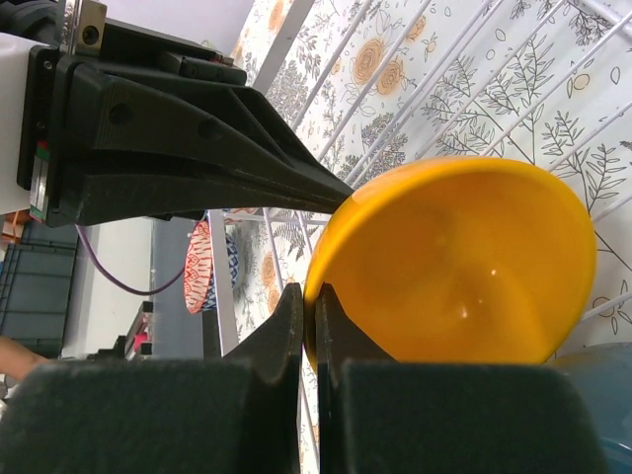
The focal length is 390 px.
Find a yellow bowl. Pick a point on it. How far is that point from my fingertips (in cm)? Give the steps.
Where the fingertips would meet: pixel (312, 291), depth ≈ 14.9 cm
Yellow bowl: pixel (459, 259), depth ≈ 17.6 cm
Ahead = object depth - fingertip depth = 17.6 - 14.9 = 2.7 cm
Right of the fingertips ≈ 6.6 cm
Down from the fingertips ≈ -1.1 cm
Total distance = sqrt(ahead^2 + right^2 + down^2) = sqrt(2.7^2 + 6.6^2 + (-1.1)^2) = 7.2 cm
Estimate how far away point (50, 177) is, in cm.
13.0
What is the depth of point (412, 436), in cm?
3.0
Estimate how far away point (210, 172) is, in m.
0.161
